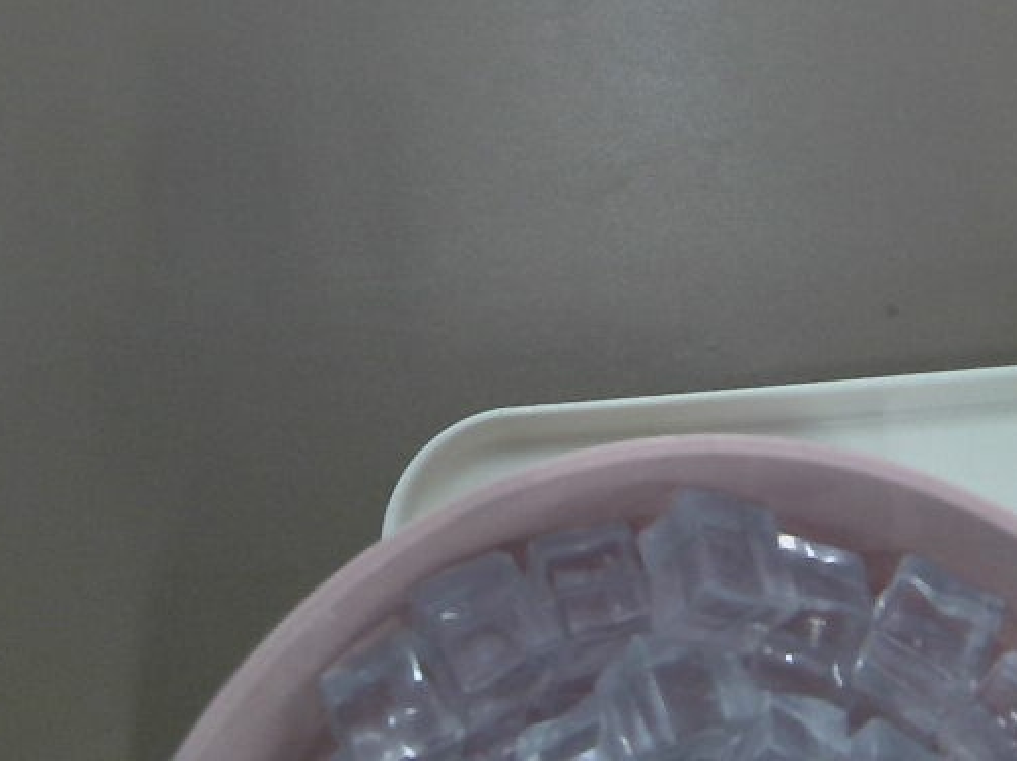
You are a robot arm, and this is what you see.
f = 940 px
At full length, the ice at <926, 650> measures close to 3.0 centimetres.
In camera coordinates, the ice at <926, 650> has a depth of 18.0 centimetres.
